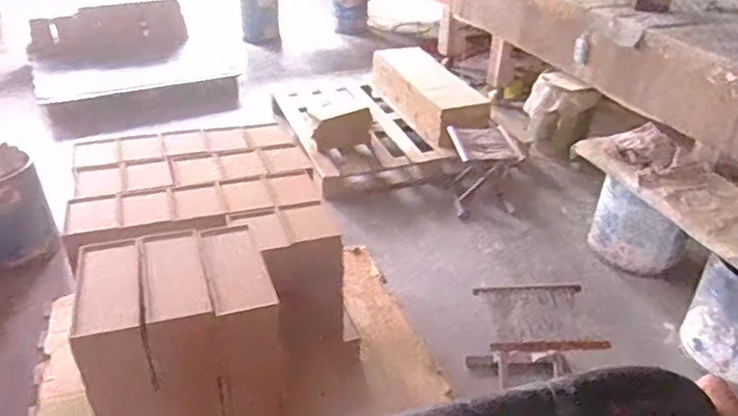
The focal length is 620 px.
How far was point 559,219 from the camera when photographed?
8.305 feet

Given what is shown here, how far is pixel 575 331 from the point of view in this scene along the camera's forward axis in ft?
5.347

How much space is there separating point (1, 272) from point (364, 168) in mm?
1506

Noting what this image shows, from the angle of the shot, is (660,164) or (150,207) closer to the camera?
(150,207)

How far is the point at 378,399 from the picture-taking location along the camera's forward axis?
1.550 m

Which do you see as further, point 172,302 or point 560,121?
point 560,121

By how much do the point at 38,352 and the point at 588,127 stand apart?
89.40 inches

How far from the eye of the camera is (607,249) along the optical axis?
2278mm

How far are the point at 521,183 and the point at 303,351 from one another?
1685mm

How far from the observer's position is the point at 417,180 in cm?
282.5

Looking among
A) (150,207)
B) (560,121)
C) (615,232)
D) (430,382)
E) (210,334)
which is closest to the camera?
(210,334)

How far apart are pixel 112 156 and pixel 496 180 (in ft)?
5.205

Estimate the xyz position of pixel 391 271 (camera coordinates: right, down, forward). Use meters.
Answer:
(0.090, 0.250, 2.418)

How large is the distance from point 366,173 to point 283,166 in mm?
1233

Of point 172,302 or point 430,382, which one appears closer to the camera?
point 172,302

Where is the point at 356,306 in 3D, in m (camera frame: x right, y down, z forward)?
(-0.038, 0.306, 1.924)

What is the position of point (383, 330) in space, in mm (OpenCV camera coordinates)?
(44, 366, 1847)

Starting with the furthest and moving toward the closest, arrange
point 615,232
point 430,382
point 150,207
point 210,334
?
1. point 615,232
2. point 430,382
3. point 150,207
4. point 210,334

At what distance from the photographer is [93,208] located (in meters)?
1.420

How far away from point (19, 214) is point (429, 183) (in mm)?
1673

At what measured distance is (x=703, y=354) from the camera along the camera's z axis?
6.064ft

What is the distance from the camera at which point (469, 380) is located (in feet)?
6.246

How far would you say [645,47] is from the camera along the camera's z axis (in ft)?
7.450
